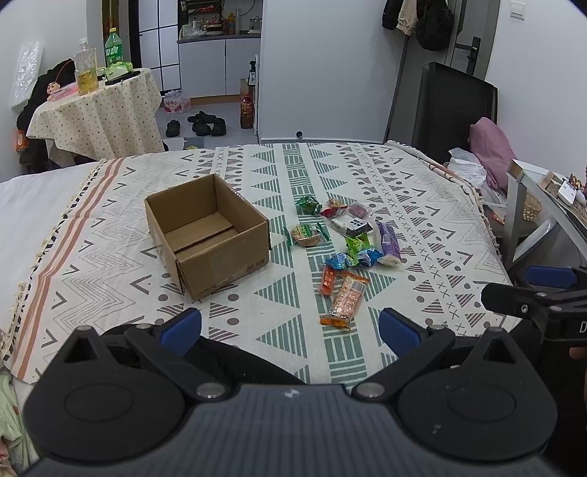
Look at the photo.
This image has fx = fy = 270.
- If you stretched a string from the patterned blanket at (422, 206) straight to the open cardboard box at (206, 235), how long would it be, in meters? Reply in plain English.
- The direct distance between the patterned blanket at (422, 206) and the open cardboard box at (206, 235) works out to 0.531 meters.
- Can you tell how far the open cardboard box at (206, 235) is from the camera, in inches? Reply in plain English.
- The distance between the lens and the open cardboard box at (206, 235) is 20.6 inches.
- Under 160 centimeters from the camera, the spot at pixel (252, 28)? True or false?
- False
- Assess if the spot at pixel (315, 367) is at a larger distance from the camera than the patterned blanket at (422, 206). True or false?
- False
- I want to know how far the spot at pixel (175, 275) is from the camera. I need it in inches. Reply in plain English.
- The spot at pixel (175, 275) is at a depth of 15.3 inches.
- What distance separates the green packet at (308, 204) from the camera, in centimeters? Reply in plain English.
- The z-distance from the camera to the green packet at (308, 204) is 59.0 centimeters.
